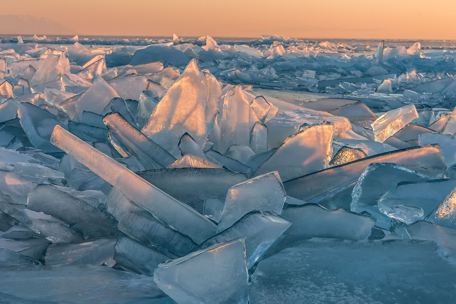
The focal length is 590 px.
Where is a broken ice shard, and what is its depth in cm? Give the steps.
Location: (137, 187)
Opposite edges: (53, 132), (212, 235)
Size in the image = √((212 − 53)² + (235 − 132)²) = 189 px
True size ≈ 115.0 cm
Depth = focal length × true size ÷ size in the image = 590 × 115.0 ÷ 189 = 359.0 cm
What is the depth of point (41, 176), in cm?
466.5
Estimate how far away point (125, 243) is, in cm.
351.4
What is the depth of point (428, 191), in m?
4.05
